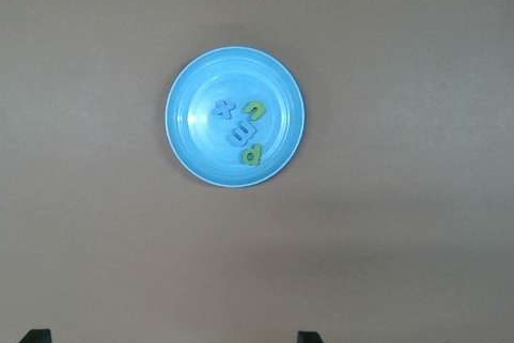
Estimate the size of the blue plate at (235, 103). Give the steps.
Actual span: about 19.9 cm
Edges: (235, 47), (235, 186)
Apparent span = 186 - 47 = 139 px
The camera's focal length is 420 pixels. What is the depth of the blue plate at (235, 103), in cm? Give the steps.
Depth = focal length * actual span / apparent span = 420 * 19.9 / 139 = 60.1 cm
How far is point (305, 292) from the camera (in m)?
0.645
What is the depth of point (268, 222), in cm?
63.5
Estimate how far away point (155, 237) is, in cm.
64.4
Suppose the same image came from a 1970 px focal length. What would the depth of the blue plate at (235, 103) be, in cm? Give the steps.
Depth = focal length * actual span / apparent span = 1970 * 19.9 / 139 = 282.0 cm
